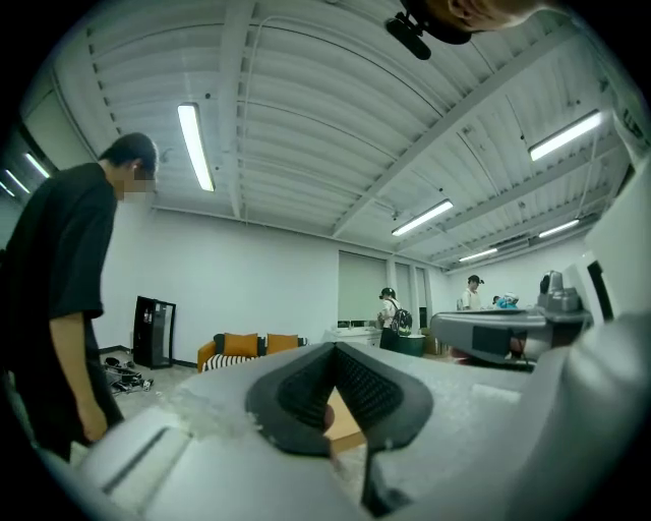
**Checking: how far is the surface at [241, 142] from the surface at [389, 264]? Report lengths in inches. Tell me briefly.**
Straight-line distance, the surface at [241, 142] to the surface at [389, 264]: 147.7 in.

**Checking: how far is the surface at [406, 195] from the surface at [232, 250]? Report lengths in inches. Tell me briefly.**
Straight-line distance, the surface at [406, 195] to the surface at [232, 250]: 115.1 in.

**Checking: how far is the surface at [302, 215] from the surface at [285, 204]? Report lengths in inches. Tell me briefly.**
Straight-line distance, the surface at [302, 215] to the surface at [285, 204]: 16.2 in.

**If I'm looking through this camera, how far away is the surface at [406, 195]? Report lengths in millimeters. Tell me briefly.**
In this image, the depth of the surface at [406, 195] is roughly 2051 mm.

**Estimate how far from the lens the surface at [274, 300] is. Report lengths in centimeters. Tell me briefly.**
The distance between the lens and the surface at [274, 300] is 245.7 cm.

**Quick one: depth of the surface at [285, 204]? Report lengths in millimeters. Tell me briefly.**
Along the camera's viewing axis, the surface at [285, 204] is 2369 mm out.

